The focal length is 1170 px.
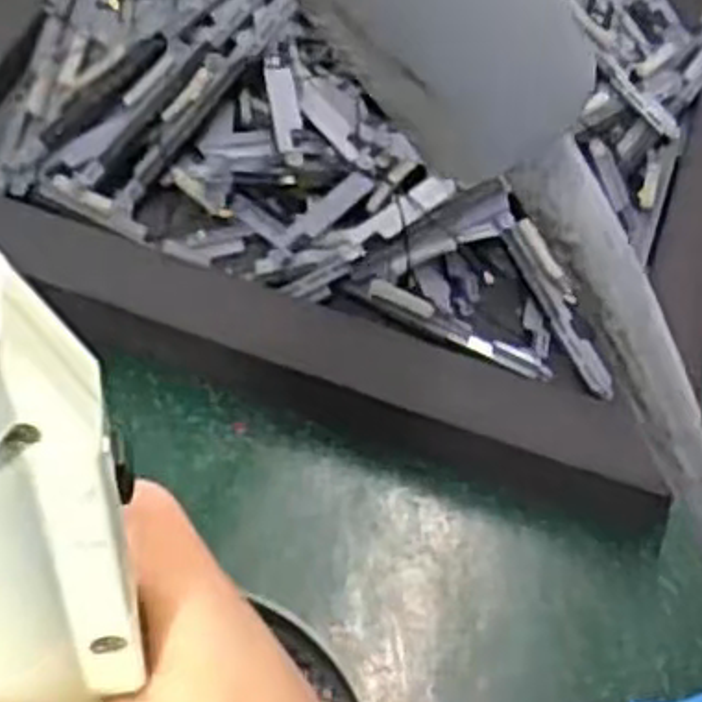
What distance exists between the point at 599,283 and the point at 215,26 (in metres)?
0.289

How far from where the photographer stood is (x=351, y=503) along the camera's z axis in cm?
35.2

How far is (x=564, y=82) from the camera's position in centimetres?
10.9

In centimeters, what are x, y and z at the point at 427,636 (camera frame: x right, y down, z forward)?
(2.2, 8.0, 32.2)

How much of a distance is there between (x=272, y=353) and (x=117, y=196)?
7.7 centimetres

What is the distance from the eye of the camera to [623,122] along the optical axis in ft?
1.334

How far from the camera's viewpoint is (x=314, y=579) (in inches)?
13.10

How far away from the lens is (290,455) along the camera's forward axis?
0.364m

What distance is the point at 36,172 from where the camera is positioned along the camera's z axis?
39.0 cm

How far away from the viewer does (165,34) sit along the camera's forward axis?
1.300ft

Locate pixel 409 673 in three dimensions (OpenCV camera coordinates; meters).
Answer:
(0.016, 0.088, 0.314)

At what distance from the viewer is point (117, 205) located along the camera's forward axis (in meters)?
0.388

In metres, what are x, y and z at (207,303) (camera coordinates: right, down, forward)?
(-0.044, -0.014, 0.370)

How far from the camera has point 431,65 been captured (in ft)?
0.340
